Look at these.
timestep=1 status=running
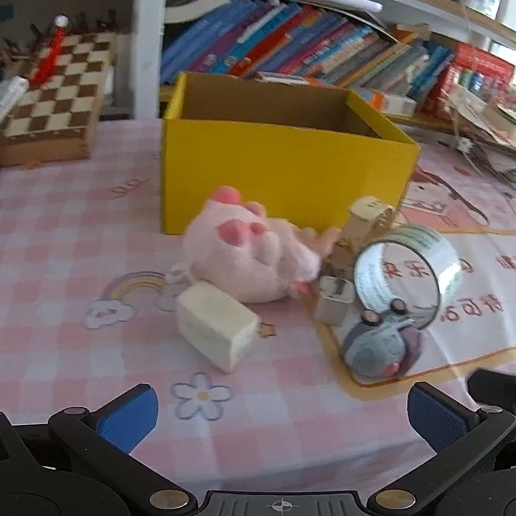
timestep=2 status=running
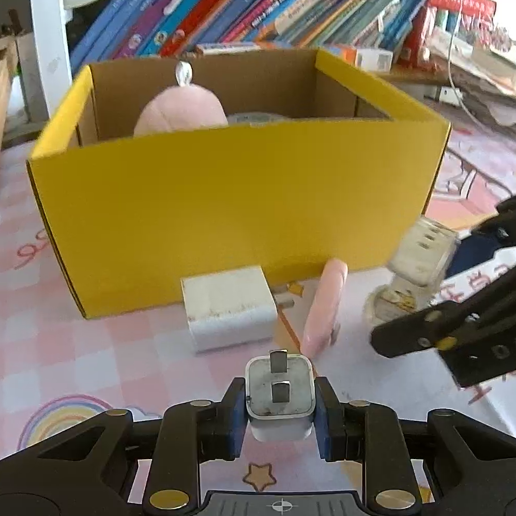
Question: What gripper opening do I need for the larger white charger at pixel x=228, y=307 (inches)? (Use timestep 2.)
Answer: 2 in.

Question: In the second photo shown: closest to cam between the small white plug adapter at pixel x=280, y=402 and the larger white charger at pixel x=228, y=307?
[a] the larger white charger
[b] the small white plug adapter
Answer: b

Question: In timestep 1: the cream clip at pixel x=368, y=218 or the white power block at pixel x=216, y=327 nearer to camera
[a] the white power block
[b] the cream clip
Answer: a

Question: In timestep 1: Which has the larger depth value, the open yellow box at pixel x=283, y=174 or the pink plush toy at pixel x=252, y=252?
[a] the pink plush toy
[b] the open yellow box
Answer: b

